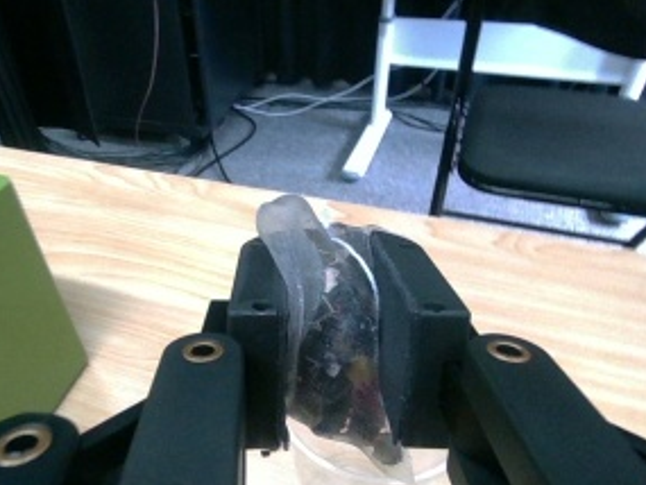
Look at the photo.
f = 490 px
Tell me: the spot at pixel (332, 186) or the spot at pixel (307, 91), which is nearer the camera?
spot at pixel (332, 186)
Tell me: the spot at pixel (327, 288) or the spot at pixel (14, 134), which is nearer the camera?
spot at pixel (327, 288)
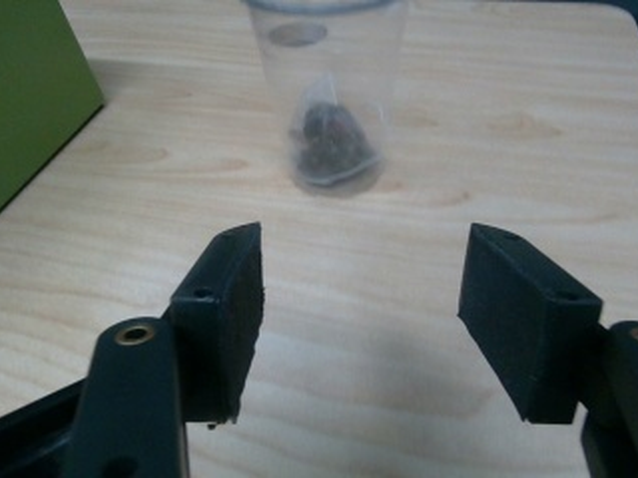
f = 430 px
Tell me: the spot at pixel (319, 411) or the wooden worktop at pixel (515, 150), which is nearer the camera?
spot at pixel (319, 411)
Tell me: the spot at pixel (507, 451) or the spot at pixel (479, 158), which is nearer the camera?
spot at pixel (507, 451)
